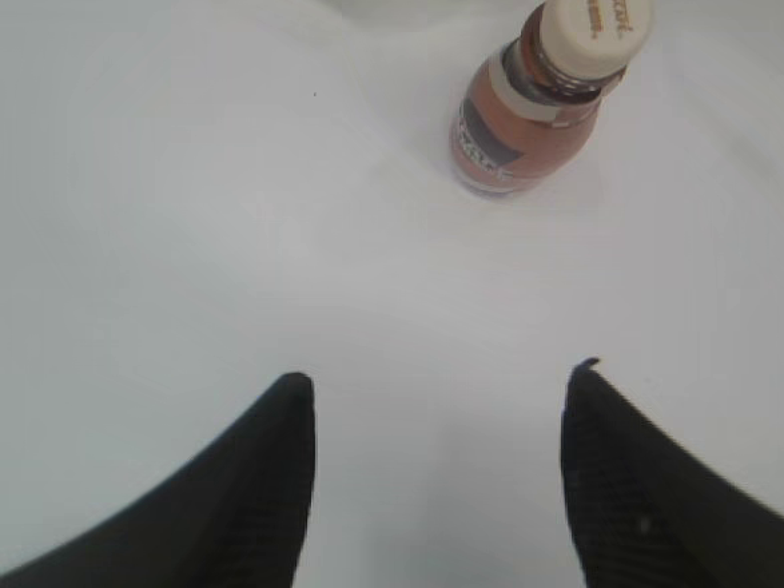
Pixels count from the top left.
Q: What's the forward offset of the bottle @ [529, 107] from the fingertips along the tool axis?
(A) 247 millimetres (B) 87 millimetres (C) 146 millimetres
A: C
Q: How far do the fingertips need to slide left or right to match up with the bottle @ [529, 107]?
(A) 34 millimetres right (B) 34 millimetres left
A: A
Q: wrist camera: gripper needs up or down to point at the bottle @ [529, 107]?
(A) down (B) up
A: B
